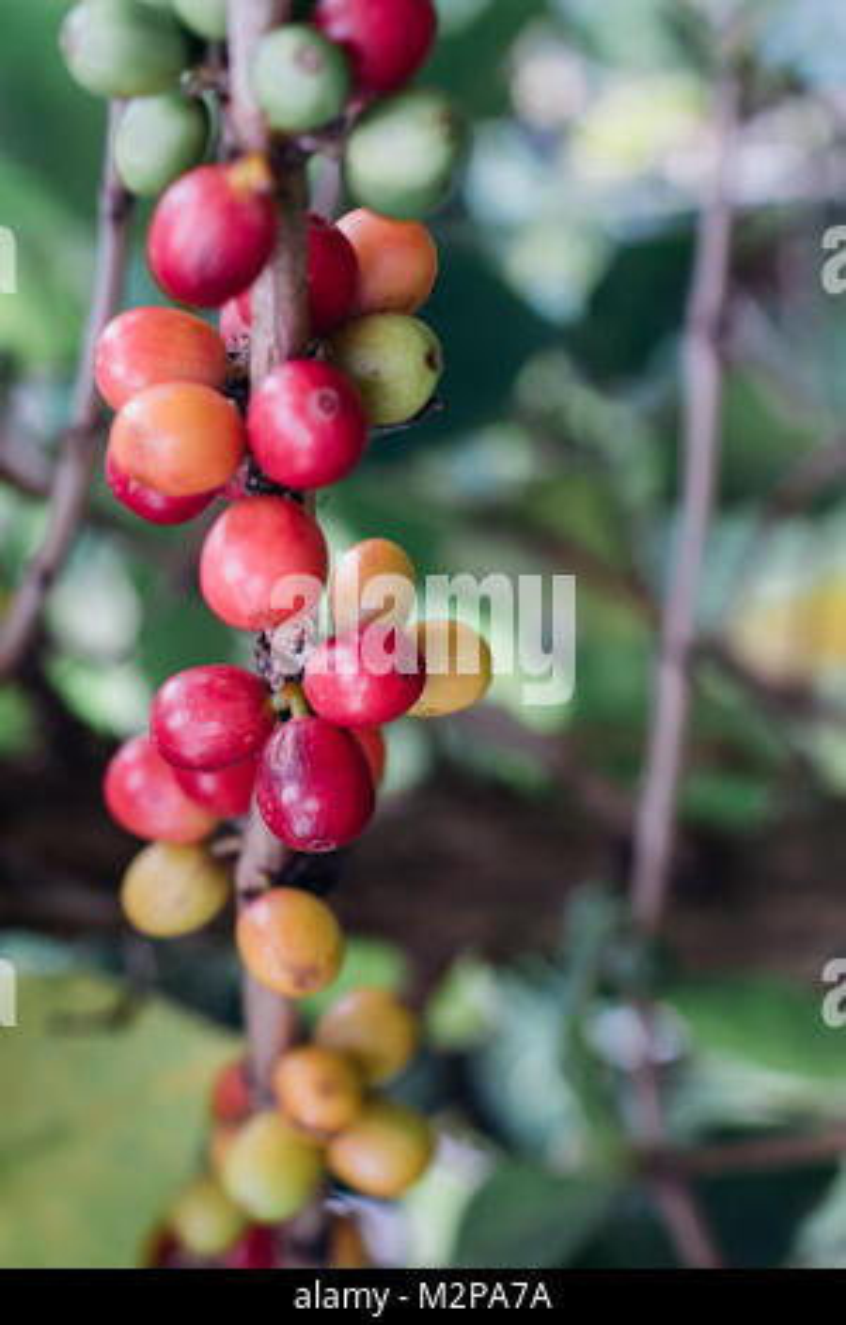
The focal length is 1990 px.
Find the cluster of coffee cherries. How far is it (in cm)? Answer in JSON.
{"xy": [305, 1140], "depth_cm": 26.2}
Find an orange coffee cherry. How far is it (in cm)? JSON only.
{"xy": [179, 438], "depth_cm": 19.5}
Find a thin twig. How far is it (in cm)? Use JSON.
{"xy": [692, 539], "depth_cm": 39.2}
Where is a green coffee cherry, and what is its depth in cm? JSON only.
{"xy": [404, 153], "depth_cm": 19.1}
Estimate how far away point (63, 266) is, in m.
0.490
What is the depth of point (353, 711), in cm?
19.9
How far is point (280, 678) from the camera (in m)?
0.211
